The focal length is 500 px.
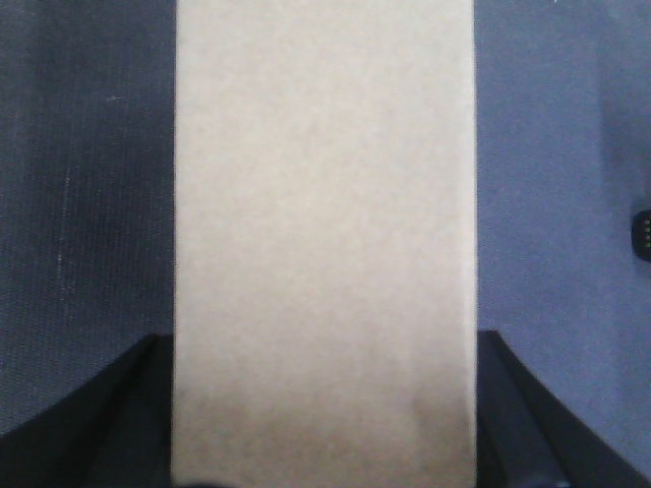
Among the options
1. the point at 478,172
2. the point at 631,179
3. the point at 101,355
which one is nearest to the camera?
the point at 101,355

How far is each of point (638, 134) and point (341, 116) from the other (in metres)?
0.470

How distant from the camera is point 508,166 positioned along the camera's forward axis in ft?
1.258

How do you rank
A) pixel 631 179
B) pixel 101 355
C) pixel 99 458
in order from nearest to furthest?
pixel 99 458 < pixel 101 355 < pixel 631 179

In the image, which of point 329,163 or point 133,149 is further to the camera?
point 133,149

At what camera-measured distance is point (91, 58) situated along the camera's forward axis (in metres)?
0.274

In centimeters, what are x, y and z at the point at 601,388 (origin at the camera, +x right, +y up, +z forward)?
(22.7, -13.2, 39.9)

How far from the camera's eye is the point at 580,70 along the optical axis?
16.96 inches

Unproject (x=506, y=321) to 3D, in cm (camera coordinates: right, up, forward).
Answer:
(13.9, -7.3, 36.7)

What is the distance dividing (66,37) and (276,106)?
0.240 m

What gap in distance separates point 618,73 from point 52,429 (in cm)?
51.5

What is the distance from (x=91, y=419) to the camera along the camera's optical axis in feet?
0.234

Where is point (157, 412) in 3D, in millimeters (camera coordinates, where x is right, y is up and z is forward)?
(-25, -31, 82)

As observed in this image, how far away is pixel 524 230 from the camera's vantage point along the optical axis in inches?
15.12

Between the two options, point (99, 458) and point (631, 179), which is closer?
point (99, 458)

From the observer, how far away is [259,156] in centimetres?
8.2

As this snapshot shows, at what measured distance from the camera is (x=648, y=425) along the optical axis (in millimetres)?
416

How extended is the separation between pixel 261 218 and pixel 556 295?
0.371m

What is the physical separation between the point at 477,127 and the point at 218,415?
0.326 m

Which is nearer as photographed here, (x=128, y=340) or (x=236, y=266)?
(x=236, y=266)

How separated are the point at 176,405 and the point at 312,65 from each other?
5.9 cm

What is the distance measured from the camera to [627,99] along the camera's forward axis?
0.451 meters

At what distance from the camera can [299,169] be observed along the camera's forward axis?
8.1 cm
